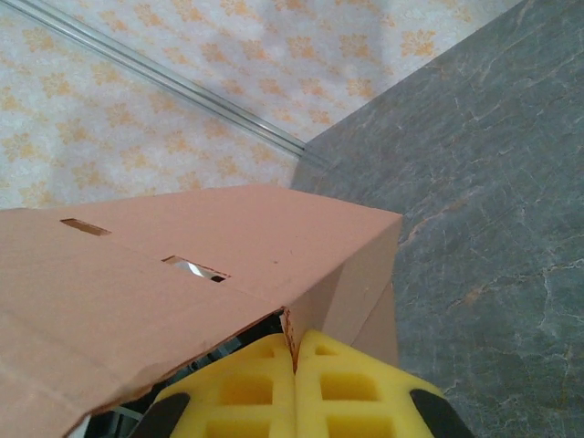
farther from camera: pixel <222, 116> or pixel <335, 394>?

pixel <222, 116>

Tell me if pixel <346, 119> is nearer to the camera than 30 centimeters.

no

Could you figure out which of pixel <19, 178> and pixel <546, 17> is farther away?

pixel <19, 178>

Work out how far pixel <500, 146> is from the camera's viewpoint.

~34.6 centimeters

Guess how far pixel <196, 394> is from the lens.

~6.3 centimeters

